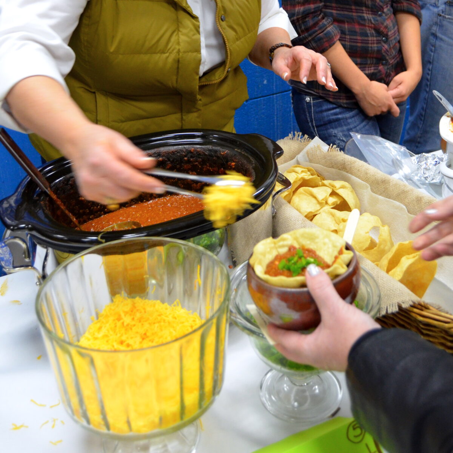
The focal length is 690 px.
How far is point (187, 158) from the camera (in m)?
1.142
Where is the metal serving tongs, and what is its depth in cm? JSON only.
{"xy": [193, 178], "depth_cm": 84.8}
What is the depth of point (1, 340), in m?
0.962
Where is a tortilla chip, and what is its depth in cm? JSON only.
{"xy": [299, 240], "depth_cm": 82.3}
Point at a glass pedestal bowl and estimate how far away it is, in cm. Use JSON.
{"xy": [287, 374], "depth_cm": 82.9}
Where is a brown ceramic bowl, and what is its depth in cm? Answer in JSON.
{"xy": [299, 298], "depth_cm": 74.3}
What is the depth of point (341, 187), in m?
1.215
